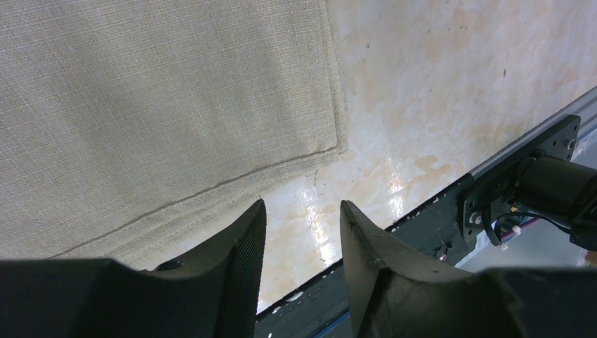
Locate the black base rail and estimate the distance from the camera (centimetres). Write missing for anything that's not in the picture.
(493, 191), 32 cm

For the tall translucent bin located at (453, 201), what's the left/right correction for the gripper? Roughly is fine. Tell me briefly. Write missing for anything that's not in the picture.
missing

